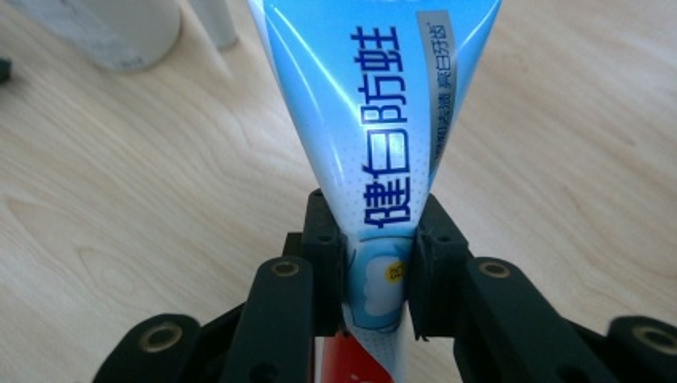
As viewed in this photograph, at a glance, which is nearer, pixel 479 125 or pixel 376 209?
pixel 376 209

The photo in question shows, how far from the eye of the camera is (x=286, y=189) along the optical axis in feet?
0.759

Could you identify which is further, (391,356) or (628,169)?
(628,169)

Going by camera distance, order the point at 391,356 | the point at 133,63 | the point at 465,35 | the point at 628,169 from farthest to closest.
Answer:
the point at 628,169
the point at 133,63
the point at 391,356
the point at 465,35

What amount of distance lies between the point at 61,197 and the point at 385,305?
0.237 m

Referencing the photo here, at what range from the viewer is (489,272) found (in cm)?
7.2

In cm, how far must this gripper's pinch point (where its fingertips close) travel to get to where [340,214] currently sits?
3.4

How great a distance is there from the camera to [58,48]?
24.1 cm

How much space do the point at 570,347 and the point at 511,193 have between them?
206 mm

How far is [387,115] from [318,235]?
0.030 metres

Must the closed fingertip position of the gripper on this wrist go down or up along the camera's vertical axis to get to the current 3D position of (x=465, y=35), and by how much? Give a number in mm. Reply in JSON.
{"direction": "up", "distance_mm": 39}

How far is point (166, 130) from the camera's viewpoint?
0.762ft

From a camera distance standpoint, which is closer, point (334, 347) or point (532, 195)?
point (334, 347)

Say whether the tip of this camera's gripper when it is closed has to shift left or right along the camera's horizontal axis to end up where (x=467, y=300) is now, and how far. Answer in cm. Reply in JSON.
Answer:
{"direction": "right", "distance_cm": 1.7}

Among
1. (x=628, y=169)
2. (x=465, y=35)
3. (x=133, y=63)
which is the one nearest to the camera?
(x=465, y=35)

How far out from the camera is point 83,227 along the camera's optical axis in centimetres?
22.2

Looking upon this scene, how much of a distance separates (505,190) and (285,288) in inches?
8.39

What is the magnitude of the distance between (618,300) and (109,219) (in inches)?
13.44

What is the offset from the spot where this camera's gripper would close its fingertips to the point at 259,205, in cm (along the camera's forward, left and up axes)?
(11.6, 6.0, -0.3)

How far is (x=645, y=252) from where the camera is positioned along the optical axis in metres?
0.236

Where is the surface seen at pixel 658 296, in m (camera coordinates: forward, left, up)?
(0.233, -0.217, -0.071)

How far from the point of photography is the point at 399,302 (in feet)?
0.289

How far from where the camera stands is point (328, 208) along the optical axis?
91 millimetres

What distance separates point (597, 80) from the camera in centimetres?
25.0

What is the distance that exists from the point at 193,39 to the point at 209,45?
0.040 feet

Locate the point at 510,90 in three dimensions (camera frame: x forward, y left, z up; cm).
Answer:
(24.6, -12.3, 7.2)

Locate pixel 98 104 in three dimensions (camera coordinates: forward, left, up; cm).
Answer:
(23.5, 16.3, 5.9)
